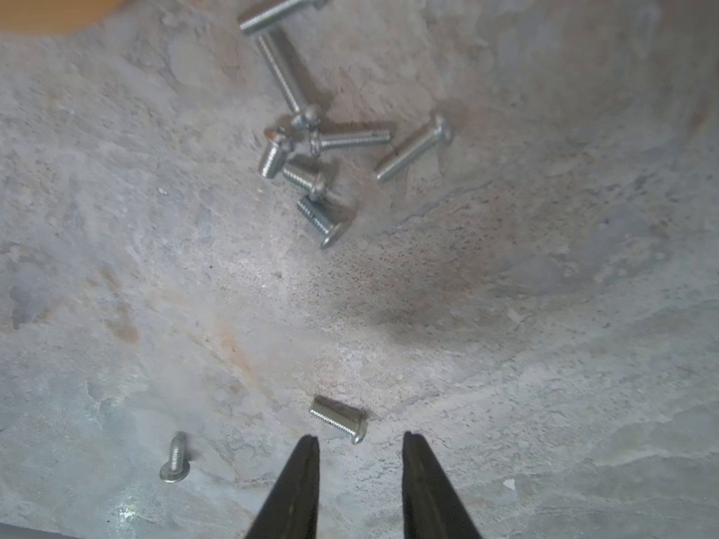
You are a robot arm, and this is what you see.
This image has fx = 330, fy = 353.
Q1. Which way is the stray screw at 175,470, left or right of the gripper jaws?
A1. My answer: left.

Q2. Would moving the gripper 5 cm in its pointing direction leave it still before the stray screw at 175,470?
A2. No

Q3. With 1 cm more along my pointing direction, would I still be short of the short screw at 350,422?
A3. Yes

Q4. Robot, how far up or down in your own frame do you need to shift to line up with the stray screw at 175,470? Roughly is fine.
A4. Offset is 5 cm down.

